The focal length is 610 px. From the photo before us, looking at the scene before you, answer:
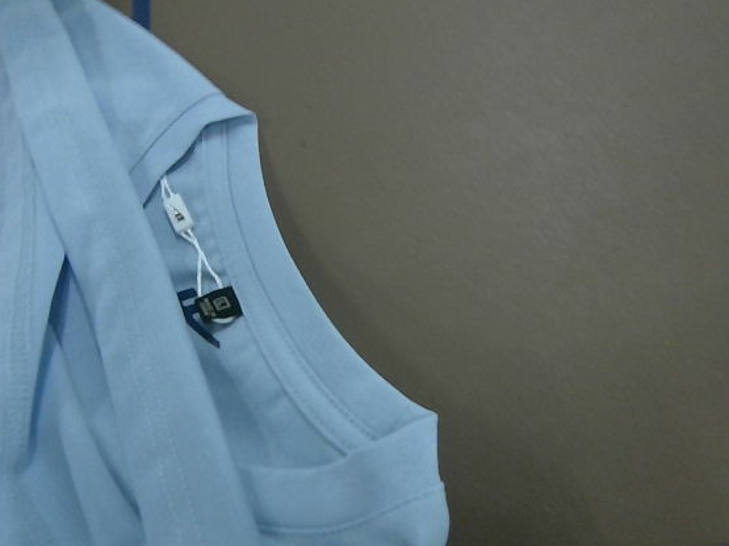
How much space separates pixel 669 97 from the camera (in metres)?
0.241

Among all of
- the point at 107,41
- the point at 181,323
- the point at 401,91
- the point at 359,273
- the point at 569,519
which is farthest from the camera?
the point at 107,41

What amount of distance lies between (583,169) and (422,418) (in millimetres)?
118

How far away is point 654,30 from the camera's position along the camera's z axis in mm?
255

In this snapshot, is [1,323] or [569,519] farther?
[1,323]

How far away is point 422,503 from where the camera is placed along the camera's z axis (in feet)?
0.545

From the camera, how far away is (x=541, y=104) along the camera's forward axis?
24.9 cm

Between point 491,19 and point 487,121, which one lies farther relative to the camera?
point 491,19

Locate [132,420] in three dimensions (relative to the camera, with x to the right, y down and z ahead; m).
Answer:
(-0.075, 0.047, 0.196)

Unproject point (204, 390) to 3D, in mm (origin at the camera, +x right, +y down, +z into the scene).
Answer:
(-52, 38, 198)

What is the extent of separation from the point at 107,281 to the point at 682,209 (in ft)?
0.687

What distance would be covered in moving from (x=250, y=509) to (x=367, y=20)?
21.9 centimetres

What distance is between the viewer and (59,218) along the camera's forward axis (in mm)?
231

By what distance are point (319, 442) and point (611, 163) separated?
151 mm

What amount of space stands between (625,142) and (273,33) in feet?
0.555

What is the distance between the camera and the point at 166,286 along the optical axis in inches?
8.53

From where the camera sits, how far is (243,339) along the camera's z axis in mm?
222

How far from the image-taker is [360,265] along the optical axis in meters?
0.233

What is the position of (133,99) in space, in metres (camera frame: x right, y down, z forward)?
(-0.104, -0.078, 0.272)

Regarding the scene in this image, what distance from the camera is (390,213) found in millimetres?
240

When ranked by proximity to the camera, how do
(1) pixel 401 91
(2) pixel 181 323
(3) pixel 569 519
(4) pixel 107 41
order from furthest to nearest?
1. (4) pixel 107 41
2. (1) pixel 401 91
3. (2) pixel 181 323
4. (3) pixel 569 519

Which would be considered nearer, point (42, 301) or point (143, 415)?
point (143, 415)

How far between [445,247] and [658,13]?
5.61 inches
